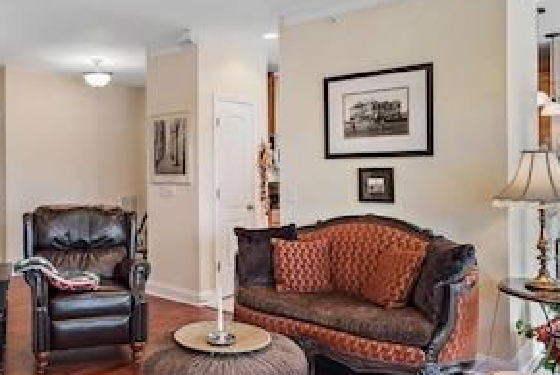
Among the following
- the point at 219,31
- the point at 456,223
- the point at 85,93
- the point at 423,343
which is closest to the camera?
the point at 423,343

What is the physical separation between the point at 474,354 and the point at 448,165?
4.02 feet

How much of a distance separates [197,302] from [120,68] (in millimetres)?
3252

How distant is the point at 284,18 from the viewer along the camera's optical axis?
450cm

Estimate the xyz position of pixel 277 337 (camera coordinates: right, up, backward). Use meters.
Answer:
(-0.04, -0.75, -2.68)

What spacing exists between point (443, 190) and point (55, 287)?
2732mm

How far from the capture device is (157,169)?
18.0ft

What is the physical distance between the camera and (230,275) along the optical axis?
552 cm

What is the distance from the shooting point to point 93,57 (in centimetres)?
586

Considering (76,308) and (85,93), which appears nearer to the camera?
(76,308)

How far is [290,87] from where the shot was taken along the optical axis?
14.8 ft

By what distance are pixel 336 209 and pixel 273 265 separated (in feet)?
2.68

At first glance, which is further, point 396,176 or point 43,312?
point 396,176

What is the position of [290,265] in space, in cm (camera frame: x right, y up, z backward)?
(4, -54, -373)

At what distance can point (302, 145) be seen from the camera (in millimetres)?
4484

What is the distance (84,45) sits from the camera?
5.32m

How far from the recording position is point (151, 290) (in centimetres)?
552

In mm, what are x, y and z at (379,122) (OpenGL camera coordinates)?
(690, 488, -4116)

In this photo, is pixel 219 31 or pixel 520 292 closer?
pixel 520 292

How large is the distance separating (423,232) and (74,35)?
370 centimetres

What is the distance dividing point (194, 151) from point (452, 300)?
286cm

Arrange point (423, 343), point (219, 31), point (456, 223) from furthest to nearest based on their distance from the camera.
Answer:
point (219, 31)
point (456, 223)
point (423, 343)

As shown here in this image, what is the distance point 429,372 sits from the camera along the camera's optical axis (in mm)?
3077
